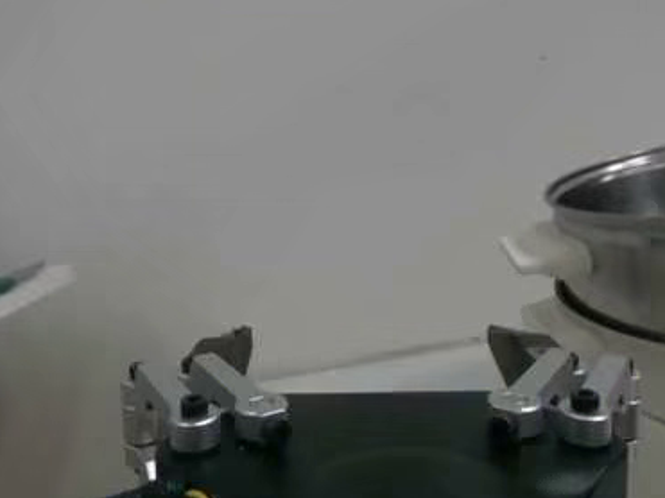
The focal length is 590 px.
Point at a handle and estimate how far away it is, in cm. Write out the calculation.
Position in the image: (544, 251)
Edge pixels: (504, 250), (588, 250)
Size in pixels = 588 - 504 = 84 px
Real size: about 5.7 cm
Distance from the camera = focal length * real size / size in pixels = 590 * 5.7 / 84 = 40.0 cm
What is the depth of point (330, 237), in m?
0.728
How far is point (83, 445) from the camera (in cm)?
79.3
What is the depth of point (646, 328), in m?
0.336
